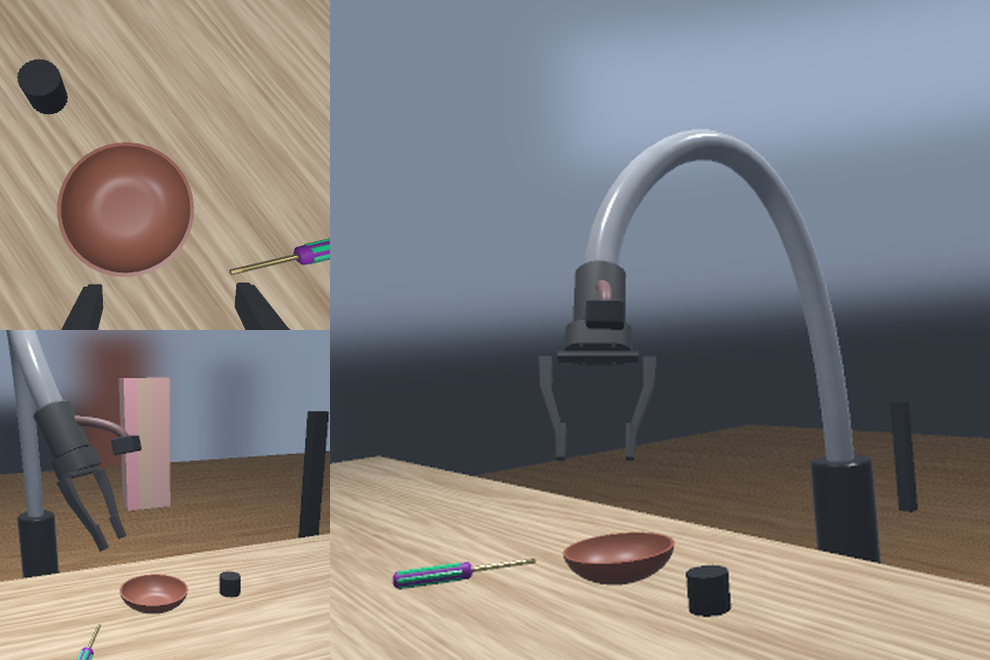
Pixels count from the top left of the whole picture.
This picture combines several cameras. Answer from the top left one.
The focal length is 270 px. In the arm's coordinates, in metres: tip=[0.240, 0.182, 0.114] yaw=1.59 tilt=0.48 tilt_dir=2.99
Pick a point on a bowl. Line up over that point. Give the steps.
Bowl: at (125, 209)
Spot straight below the gripper: (149, 276)
Gap right in the image ≈ -0.020 m
Gap up in the image ≈ 0.056 m
Image right, in the arm's axes = (cos(yaw), sin(yaw)) = (cos(1.59), sin(1.59)) = (-0.019, 1.000)
Image up, in the arm's axes = (-sin(yaw), cos(yaw)) = (-1.000, -0.019)
Move = gap right × image right + gap up × image up = -0.020 × (-0.019, 1.000) + 0.056 × (-1.000, -0.019) = (-0.056, -0.021) m
New position = tip + move = (0.240, 0.182) + (-0.056, -0.021) = (0.184, 0.161) m
Distance to move = √((-0.056)² + (-0.021)²) = 0.060 m
Already lined up (within 0.02 m)? 0.060 ≥ 0.02, so no
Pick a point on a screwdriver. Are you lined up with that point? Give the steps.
Screwdriver: at (320, 250)
Spot straight below the gripper: (149, 276)
Gap right in the image ≈ 0.145 m
Gap up in the image ≈ 0.019 m
Image right, in the arm's axes = (cos(yaw), sin(yaw)) = (cos(1.59), sin(1.59)) = (-0.019, 1.000)
Image up, in the arm's axes = (-sin(yaw), cos(yaw)) = (-1.000, -0.019)
Move = gap right × image right + gap up × image up = 0.145 × (-0.019, 1.000) + 0.019 × (-1.000, -0.019) = (-0.022, 0.145) m
New position = tip + move = (0.240, 0.182) + (-0.022, 0.145) = (0.218, 0.327) m
Distance to move = √((-0.022)² + 0.145²) = 0.147 m
Lined up (within 0.02 m)? 0.147 ≥ 0.02, so no
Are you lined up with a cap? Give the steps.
Cap: at (42, 86)
Spot straight below the gripper: (149, 276)
Gap right in the image ≈ -0.089 m
Gap up in the image ≈ 0.153 m
Image right, in the arm's axes = (cos(yaw), sin(yaw)) = (cos(1.59), sin(1.59)) = (-0.019, 1.000)
Image up, in the arm's axes = (-sin(yaw), cos(yaw)) = (-1.000, -0.019)
Move = gap right × image right + gap up × image up = -0.089 × (-0.019, 1.000) + 0.153 × (-1.000, -0.019) = (-0.151, -0.092) m
New position = tip + move = (0.240, 0.182) + (-0.151, -0.092) = (0.089, 0.090) m
Distance to move = √((-0.151)² + (-0.092)²) = 0.177 m
Lined up (within 0.02 m)? 0.177 ≥ 0.02, so no
